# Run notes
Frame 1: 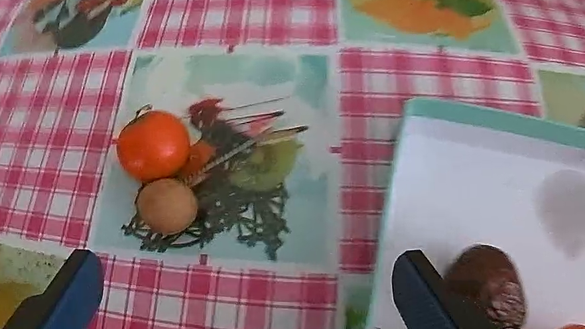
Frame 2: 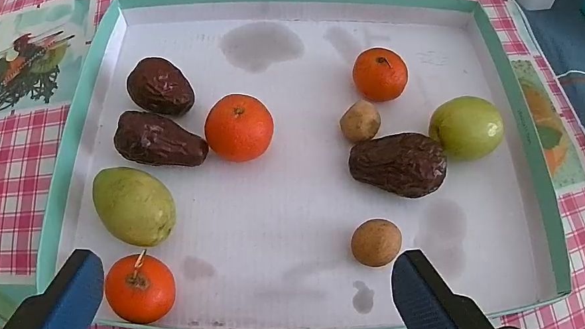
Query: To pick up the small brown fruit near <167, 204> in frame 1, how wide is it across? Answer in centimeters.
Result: roughly 2.8 centimetres
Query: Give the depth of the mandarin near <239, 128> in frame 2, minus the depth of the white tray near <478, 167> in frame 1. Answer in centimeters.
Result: 3.9 centimetres
